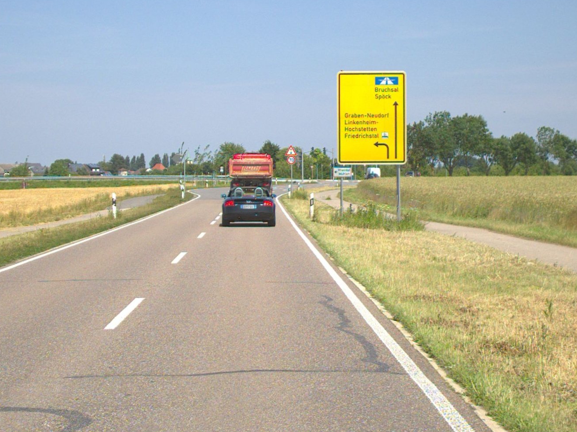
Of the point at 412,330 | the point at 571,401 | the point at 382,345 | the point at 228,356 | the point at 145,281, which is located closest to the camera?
the point at 571,401

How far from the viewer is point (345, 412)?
9.98m

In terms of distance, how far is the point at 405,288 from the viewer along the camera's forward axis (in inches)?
808

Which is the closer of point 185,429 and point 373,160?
point 185,429

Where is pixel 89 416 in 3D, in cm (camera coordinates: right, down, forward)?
(-128, 129, 972)

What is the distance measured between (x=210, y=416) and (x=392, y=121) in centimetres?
3994

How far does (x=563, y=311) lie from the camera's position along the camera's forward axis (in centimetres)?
1801

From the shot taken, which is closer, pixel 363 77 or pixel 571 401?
pixel 571 401

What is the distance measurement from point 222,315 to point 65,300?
9.83 feet

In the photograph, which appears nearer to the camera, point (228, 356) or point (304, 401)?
point (304, 401)

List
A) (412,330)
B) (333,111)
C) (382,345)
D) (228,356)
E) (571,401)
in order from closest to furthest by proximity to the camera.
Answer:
1. (571,401)
2. (228,356)
3. (382,345)
4. (412,330)
5. (333,111)

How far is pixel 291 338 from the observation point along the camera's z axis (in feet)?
47.7

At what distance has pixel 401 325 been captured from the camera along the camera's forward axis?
16.1 m

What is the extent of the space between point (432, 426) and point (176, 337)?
5.59 m

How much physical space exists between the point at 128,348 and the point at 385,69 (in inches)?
1509

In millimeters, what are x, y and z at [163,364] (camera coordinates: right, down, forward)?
(-1033, 1224, 12450)

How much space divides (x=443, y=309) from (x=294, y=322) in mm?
2268

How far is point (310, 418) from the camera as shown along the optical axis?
9.69 metres

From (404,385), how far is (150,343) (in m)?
3.52

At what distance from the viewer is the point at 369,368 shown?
40.4 feet

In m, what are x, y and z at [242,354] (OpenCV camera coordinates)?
(-0.40, 1.20, 13.15)

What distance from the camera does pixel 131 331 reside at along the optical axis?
15.2 metres

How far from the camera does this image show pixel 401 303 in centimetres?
1839
